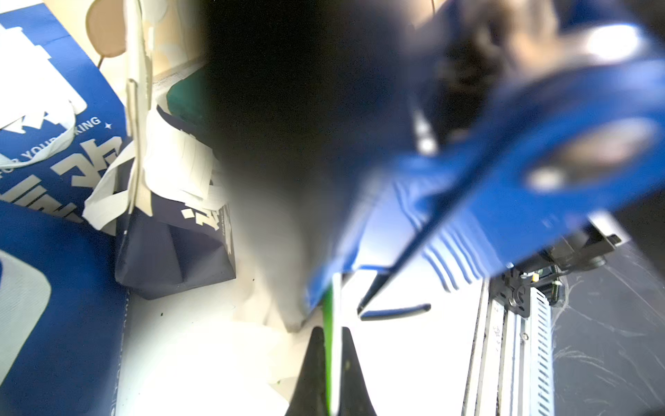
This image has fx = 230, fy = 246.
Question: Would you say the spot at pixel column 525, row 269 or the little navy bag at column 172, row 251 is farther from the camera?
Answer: The spot at pixel column 525, row 269, it's more distant.

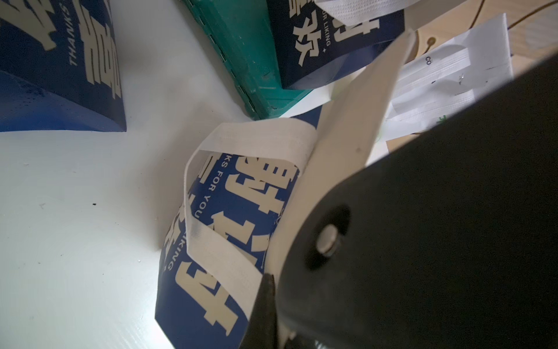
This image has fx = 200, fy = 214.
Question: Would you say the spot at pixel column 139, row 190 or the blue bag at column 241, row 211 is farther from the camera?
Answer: The spot at pixel column 139, row 190, it's more distant.

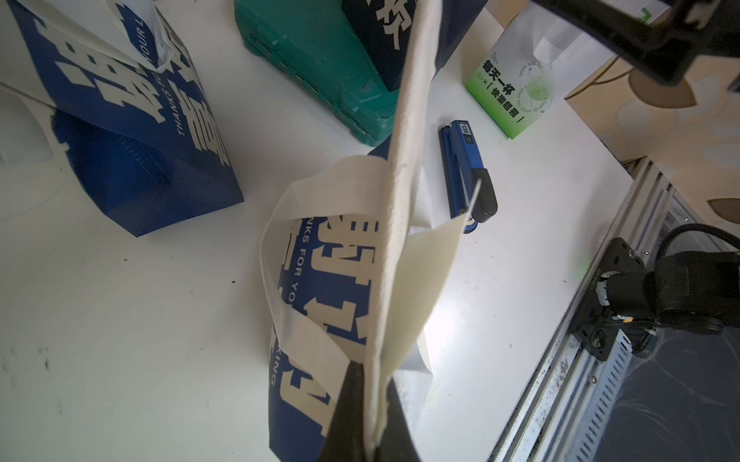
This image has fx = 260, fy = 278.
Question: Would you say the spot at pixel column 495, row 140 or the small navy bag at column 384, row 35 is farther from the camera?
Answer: The spot at pixel column 495, row 140, it's more distant.

